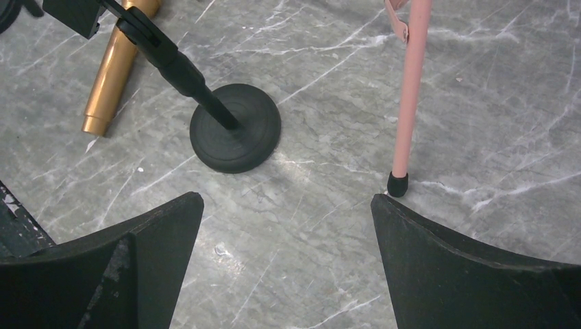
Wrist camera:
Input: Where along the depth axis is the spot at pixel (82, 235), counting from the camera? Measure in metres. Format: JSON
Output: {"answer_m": 0.36}
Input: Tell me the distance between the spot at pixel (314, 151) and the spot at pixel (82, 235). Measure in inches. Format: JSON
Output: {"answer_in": 12}
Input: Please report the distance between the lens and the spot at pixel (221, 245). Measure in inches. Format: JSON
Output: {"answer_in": 13}
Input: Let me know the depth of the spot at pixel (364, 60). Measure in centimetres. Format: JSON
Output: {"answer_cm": 35}
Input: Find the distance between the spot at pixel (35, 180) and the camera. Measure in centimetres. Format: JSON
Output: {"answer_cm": 39}
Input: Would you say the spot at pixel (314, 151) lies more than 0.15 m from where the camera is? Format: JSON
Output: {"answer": true}
